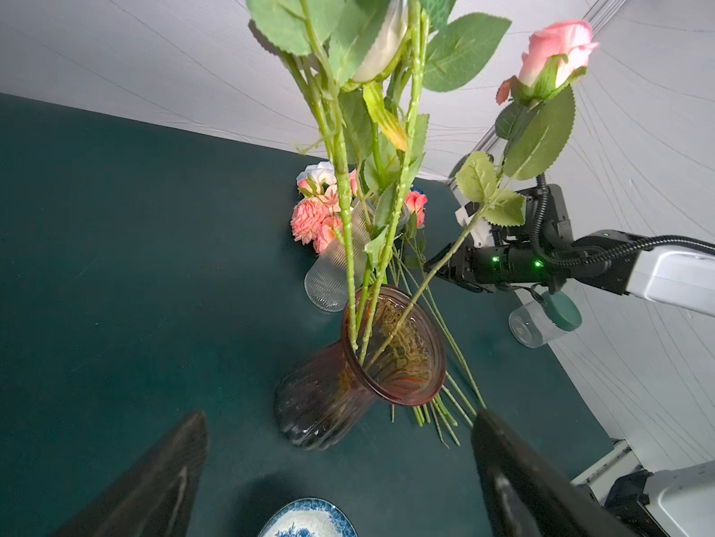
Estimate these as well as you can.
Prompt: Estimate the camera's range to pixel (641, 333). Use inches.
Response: 25.5 in

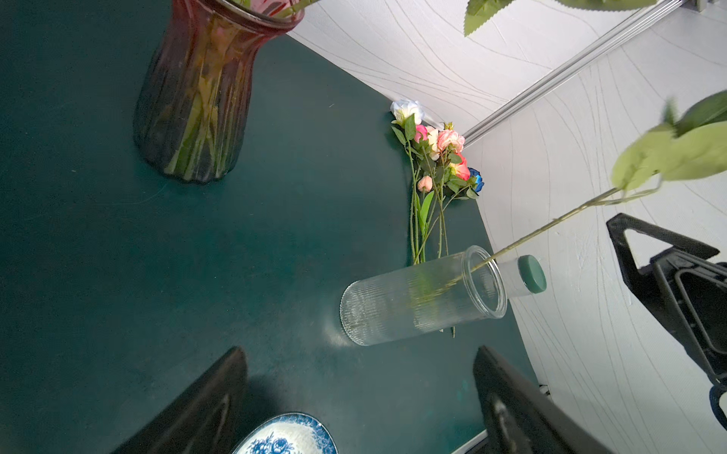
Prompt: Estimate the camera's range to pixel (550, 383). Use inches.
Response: 25.6 in

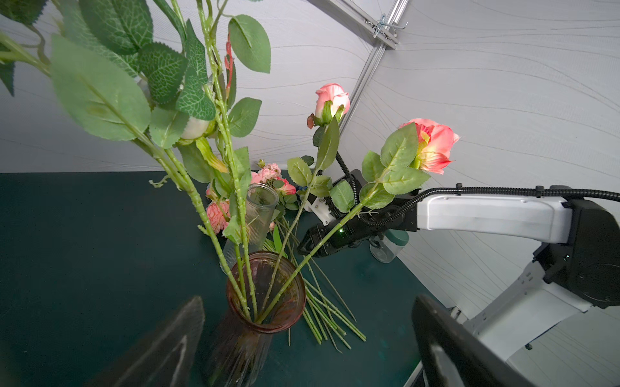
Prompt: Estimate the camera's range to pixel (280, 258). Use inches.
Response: 11.7 in

